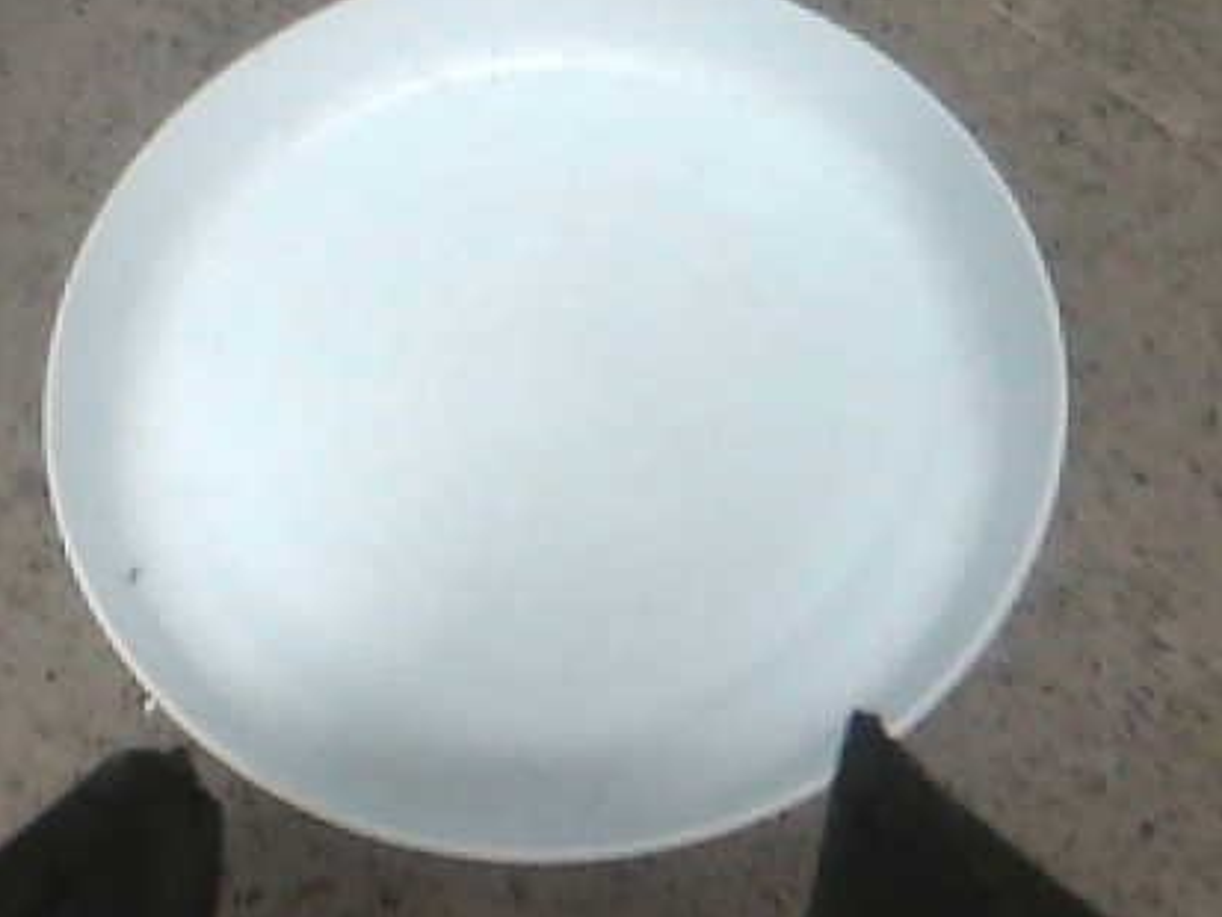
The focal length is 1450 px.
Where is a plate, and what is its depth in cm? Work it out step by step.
Location: (557, 362)
Opposite edges: (48, 408), (1063, 408)
Apparent size = 1063 - 48 = 1015 px
Actual size ≈ 18.2 cm
Distance = focal length · actual size / apparent size = 1450 · 18.2 / 1015 = 26.0 cm
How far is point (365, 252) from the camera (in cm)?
29.1
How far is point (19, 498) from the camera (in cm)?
28.1
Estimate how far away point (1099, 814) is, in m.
0.25
